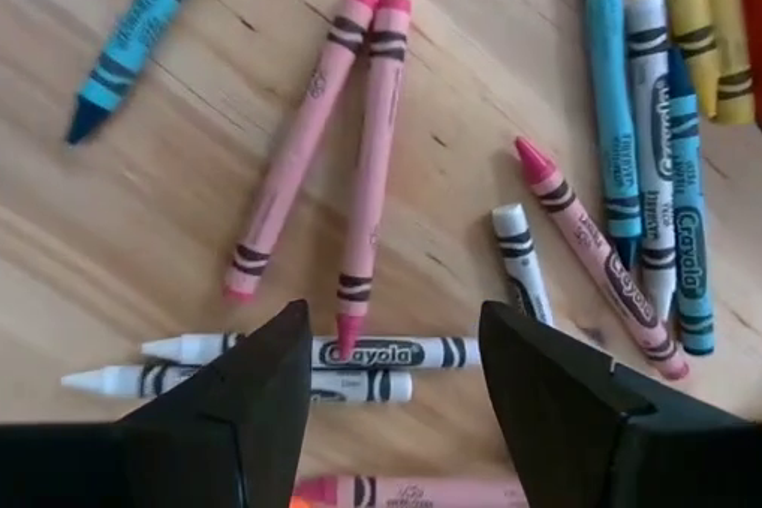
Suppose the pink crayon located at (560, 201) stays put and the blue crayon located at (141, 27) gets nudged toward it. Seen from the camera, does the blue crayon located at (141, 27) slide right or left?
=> Right.
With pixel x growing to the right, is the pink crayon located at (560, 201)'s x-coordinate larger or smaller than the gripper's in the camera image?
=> Larger.
